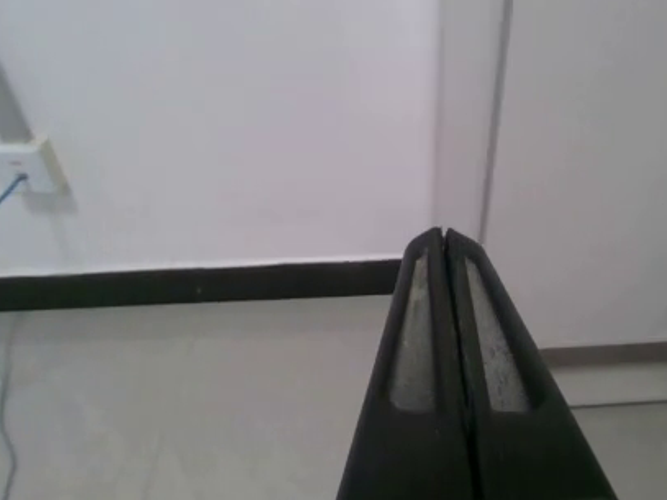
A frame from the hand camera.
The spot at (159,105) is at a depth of 61 cm.
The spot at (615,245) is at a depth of 44 cm.
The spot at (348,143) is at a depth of 63 cm.
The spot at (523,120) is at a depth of 37 cm.
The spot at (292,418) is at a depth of 61 cm.
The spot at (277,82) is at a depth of 59 cm.
